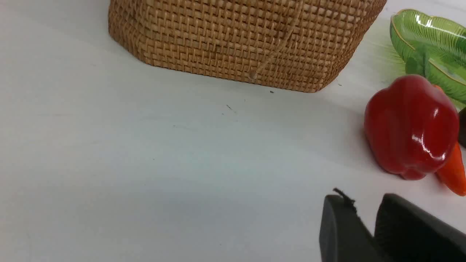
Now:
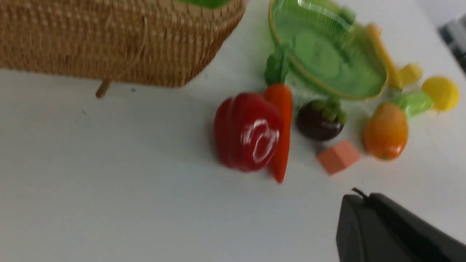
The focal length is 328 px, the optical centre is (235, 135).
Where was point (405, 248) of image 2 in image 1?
on the gripper
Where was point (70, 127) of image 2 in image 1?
[217, 117]
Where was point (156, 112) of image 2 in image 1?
[295, 114]
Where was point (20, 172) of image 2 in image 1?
[175, 149]
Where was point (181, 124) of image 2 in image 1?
[323, 126]
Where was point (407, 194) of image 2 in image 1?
out of view
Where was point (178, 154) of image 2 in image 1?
[328, 153]
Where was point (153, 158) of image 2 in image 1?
[302, 153]
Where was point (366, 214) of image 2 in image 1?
on the gripper
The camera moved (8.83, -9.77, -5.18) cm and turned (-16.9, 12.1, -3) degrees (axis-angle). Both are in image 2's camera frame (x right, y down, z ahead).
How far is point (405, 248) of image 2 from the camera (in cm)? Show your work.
Match in image 1: it moves with the camera, so can't triangulate
Depth by eye ≈ 8.2 cm
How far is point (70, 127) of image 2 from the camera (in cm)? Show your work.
Match in image 1: (217, 117)
Lens distortion: small
Corrected for the turn = (217, 117) rotated by (16.9, -12.1, 3) degrees = (145, 9)
Shift in y = 9 − 127 = -118 px
Pixels from centre = 9 − 135 = -126 px
Depth = (focal length × move down − pixels from centre × move ahead) ÷ shift = (328 × (-9.77) − (-126) × (-5.18)) ÷ (-118) = (-3204.56 − 652.68) ÷ (-118) = -3857.24 ÷ (-118) = 32.7 cm
